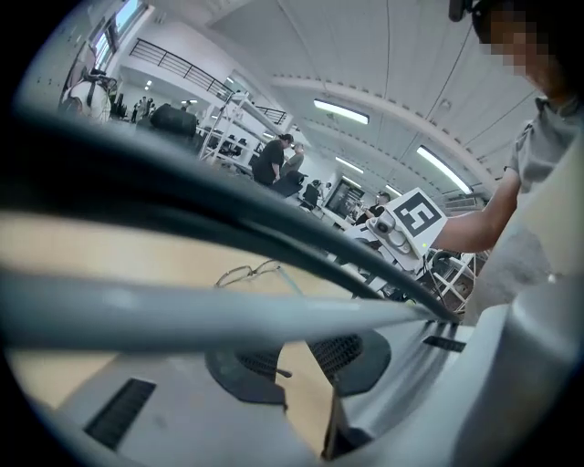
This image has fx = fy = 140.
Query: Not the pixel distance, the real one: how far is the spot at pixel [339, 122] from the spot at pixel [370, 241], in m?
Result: 4.142
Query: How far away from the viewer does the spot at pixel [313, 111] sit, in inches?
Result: 120.2
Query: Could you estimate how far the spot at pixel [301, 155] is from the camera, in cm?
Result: 277.7
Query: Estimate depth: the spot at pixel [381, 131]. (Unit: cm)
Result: 230.1
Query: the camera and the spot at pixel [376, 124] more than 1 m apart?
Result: yes
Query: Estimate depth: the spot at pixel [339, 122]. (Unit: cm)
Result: 295.3
